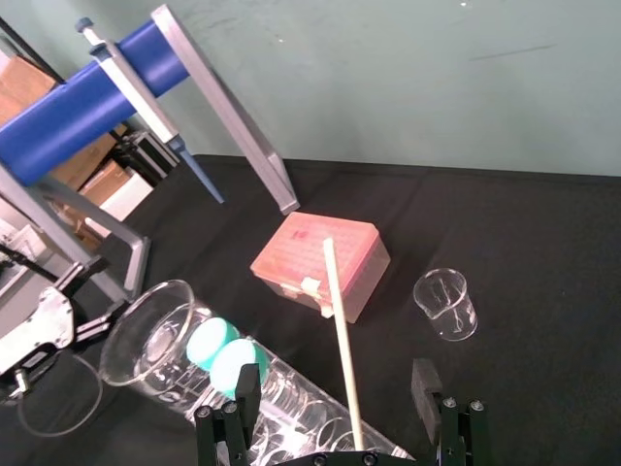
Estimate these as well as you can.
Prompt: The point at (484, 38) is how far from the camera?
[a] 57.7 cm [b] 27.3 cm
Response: [a]

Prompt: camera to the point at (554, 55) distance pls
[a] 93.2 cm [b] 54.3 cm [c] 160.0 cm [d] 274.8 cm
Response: [b]

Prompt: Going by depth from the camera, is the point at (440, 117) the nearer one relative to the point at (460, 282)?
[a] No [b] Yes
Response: [a]

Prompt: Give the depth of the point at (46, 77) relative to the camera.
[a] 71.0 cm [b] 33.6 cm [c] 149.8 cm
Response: [c]

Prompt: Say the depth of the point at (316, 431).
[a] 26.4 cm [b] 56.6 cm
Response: [a]

